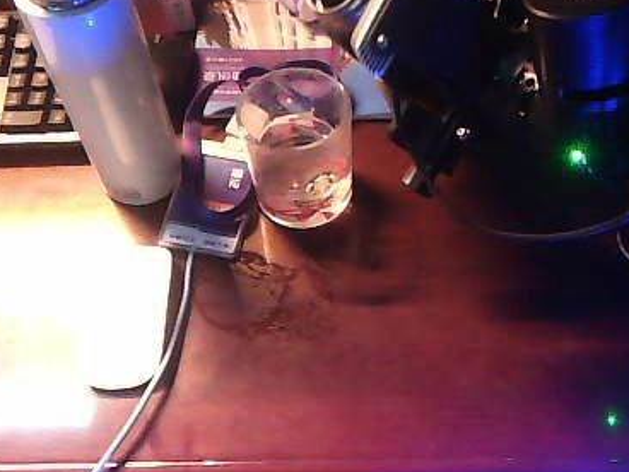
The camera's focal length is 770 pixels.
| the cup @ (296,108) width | 7.1 centimetres. |
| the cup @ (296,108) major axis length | 11.3 centimetres. |
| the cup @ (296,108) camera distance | 53.1 centimetres. |
